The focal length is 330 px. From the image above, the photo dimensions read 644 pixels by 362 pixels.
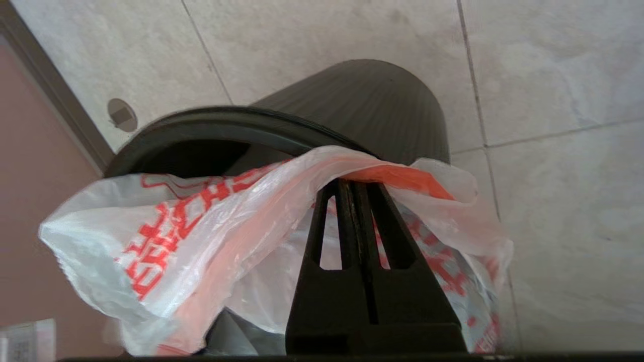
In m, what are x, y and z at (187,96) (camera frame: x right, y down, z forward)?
(-0.187, -0.118, 0.451)

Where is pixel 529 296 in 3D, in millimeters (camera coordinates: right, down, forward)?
(290, 161, 445)

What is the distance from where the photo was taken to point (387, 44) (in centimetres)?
34.0

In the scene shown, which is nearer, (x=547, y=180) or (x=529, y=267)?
(x=547, y=180)

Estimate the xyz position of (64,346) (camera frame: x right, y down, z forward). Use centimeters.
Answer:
(-40.3, 26.0, 50.2)

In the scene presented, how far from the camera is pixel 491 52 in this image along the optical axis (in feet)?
1.012

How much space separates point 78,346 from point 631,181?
2.574 feet

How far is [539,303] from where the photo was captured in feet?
1.460

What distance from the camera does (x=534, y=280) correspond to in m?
0.430

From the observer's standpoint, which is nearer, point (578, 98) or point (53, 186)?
point (578, 98)

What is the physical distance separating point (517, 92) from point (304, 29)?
232 millimetres

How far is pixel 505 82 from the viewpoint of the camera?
0.319 meters

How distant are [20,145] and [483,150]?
0.637 m

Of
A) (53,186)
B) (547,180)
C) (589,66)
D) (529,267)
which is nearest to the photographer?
(589,66)

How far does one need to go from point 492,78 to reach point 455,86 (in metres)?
0.035

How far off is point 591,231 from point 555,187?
0.244 ft

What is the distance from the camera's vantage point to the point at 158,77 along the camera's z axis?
1.475 feet

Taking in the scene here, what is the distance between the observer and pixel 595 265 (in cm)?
39.0

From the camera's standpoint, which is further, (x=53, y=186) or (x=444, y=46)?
(x=53, y=186)

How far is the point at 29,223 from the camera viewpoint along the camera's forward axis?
477 millimetres

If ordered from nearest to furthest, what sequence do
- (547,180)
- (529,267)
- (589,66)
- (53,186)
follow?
(589,66) < (547,180) < (529,267) < (53,186)

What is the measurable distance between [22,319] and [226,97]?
434mm

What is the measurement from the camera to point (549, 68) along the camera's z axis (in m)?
0.299
